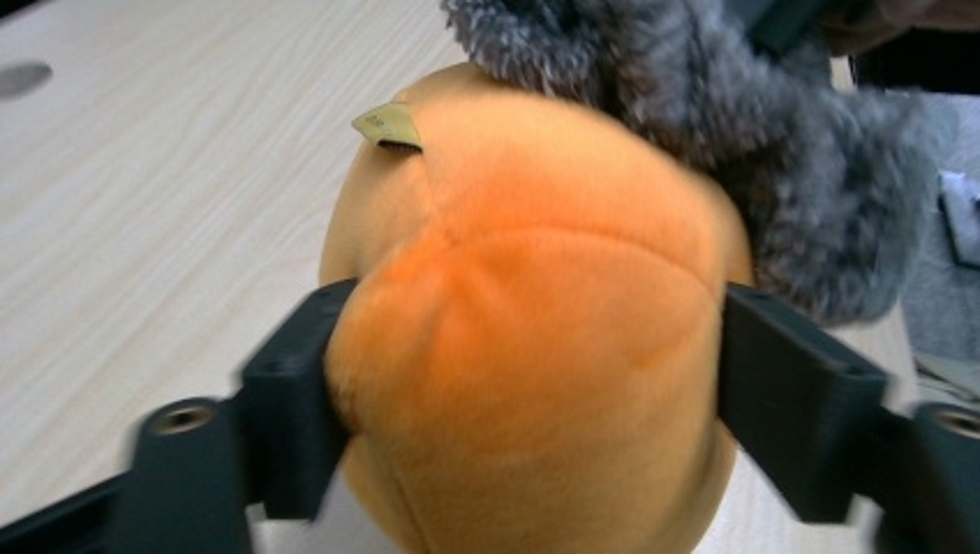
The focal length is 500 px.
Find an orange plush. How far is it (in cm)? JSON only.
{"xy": [542, 250], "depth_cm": 7.2}
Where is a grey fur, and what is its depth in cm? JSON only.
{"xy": [821, 155], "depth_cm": 9.6}
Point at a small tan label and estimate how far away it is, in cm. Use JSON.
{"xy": [387, 125], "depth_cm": 8.8}
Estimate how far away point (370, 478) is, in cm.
8.0
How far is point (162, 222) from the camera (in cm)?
23.7
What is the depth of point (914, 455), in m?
0.059
